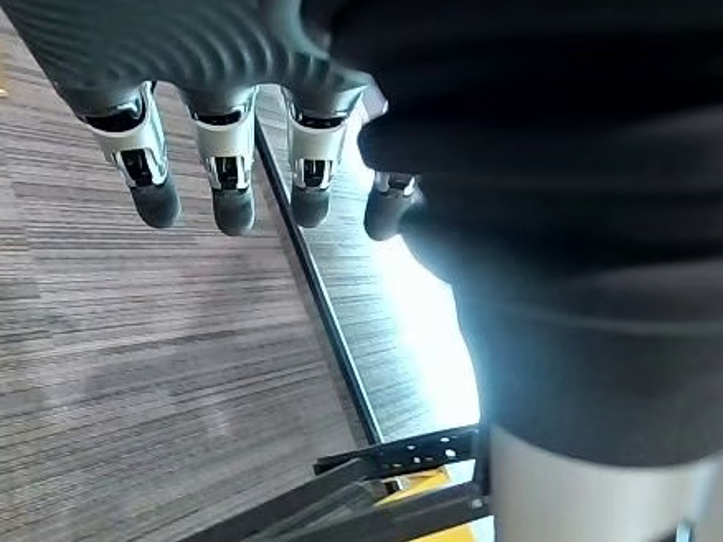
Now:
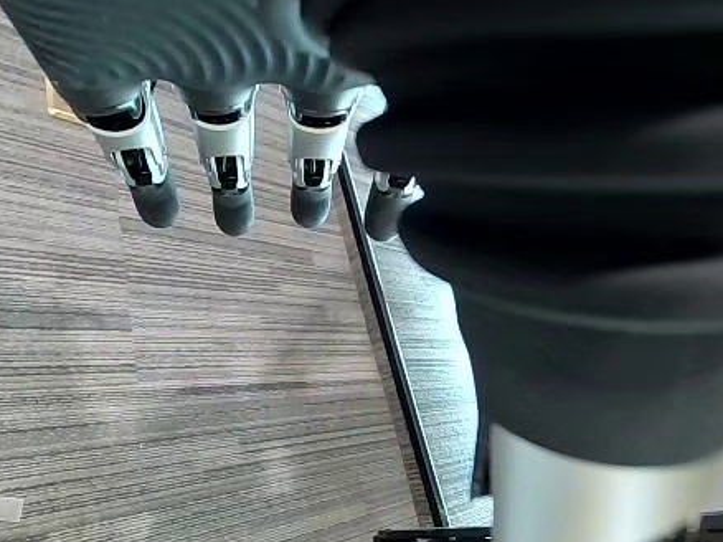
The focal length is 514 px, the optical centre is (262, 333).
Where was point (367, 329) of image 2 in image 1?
[291, 274]
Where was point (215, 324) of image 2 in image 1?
[130, 282]
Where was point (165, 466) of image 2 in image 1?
[94, 425]
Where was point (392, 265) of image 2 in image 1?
hidden
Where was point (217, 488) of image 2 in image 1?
[151, 439]
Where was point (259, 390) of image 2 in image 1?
[186, 343]
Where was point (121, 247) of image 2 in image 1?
[17, 213]
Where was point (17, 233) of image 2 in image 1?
out of view
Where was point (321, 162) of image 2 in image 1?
on the gripper
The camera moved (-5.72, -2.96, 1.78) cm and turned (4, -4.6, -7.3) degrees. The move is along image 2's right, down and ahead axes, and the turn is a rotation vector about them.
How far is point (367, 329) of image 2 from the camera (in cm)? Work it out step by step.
Same point in image 1: (291, 274)
Lens distortion: small
Without the rotation = (291, 274) rotated by (-4, 4.6, 7.3) degrees = (337, 317)
Parallax in x = 337 − 367 = -30 px
Pixels from centre = 337 − 262 = 75 px
Depth = (focal length × move right − pixels from centre × move ahead) ÷ parallax = (514 × (-5.72) − 75 × 1.78) ÷ (-30) = (-2940.08 − 133.5) ÷ (-30) = -3073.58 ÷ (-30) = 102.5 cm
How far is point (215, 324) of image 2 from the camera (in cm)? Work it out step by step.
Same point in image 1: (130, 282)
Lens distortion: small
Without the rotation = (130, 282) rotated by (-4, 4.6, 7.3) degrees = (179, 305)
Parallax in x = 179 − 215 = -36 px
Pixels from centre = 179 − 262 = -83 px
Depth = (focal length × move right − pixels from centre × move ahead) ÷ parallax = (514 × (-5.72) − (-83) × 1.78) ÷ (-36) = (-2940.08 − (-147.74)) ÷ (-36) = -2792.34 ÷ (-36) = 77.6 cm
